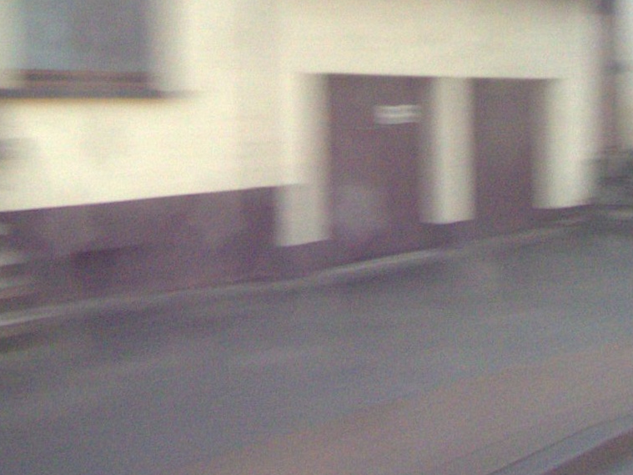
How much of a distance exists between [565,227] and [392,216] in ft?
10.8

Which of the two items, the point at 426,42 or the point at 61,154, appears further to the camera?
the point at 426,42

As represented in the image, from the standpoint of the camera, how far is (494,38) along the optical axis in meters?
10.3

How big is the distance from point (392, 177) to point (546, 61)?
10.7 ft

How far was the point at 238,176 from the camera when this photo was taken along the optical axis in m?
7.62

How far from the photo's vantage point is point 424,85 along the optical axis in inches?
383

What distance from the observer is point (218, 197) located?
24.3ft

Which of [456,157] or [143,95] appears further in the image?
[456,157]

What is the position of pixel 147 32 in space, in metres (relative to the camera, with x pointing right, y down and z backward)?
(-1.53, -1.77, -7.22)

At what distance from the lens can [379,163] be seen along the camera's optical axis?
9.27 meters

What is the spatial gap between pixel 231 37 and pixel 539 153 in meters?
5.75

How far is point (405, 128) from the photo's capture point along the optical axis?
9.55m

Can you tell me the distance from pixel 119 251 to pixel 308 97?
2.49m

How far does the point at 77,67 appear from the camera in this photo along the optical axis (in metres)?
6.51

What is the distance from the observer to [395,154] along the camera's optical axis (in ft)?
31.3

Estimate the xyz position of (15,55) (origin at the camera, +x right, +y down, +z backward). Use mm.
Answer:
(-2435, -1398, -6413)

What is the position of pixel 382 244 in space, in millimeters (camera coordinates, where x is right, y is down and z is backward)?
(723, 59, -9432)

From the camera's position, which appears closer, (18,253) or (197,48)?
(18,253)

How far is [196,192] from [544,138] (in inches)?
242

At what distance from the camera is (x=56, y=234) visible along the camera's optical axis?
6361 mm

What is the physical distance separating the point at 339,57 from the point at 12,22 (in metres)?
3.41

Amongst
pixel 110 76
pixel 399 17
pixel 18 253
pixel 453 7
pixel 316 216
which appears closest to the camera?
pixel 18 253

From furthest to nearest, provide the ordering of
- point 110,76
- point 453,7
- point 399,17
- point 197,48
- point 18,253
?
1. point 453,7
2. point 399,17
3. point 197,48
4. point 110,76
5. point 18,253
